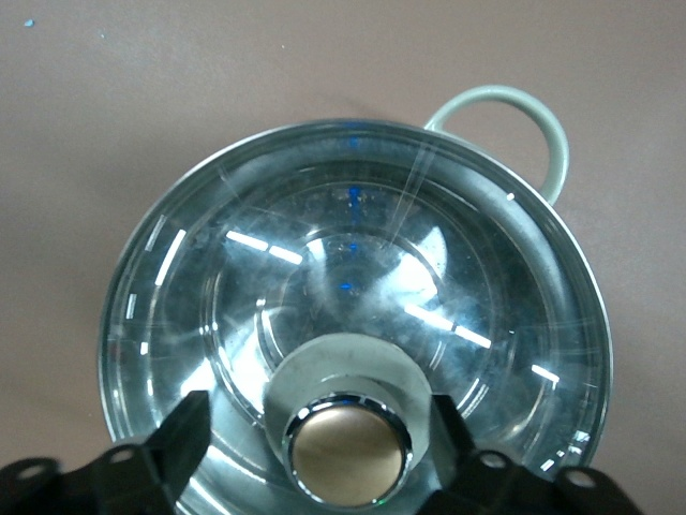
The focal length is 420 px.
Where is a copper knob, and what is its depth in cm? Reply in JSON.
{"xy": [349, 454], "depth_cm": 13.4}
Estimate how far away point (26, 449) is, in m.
0.360
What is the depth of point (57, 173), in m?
0.322
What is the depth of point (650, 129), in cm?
30.3
